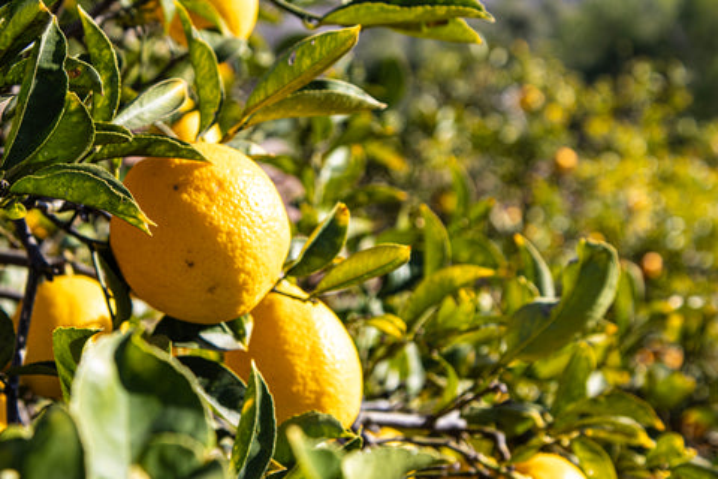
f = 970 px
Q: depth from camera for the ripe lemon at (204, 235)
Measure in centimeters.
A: 38
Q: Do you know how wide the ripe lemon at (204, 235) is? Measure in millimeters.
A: 69
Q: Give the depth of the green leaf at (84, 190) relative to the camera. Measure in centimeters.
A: 34
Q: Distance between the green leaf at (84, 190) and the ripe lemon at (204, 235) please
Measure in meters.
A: 0.05
